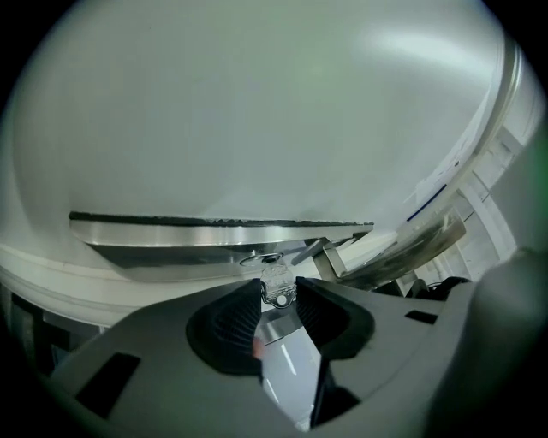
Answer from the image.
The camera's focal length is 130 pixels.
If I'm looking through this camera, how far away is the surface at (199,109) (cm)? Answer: Depth: 2.7 centimetres.
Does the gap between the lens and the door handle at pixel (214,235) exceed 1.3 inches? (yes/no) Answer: yes
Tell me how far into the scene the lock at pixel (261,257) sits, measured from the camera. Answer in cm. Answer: Estimated at 10.7 centimetres.
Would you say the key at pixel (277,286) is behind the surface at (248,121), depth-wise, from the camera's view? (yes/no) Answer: yes
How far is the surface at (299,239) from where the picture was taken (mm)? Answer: Around 97 millimetres.
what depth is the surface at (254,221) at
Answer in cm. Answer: It's about 7.8 centimetres away.
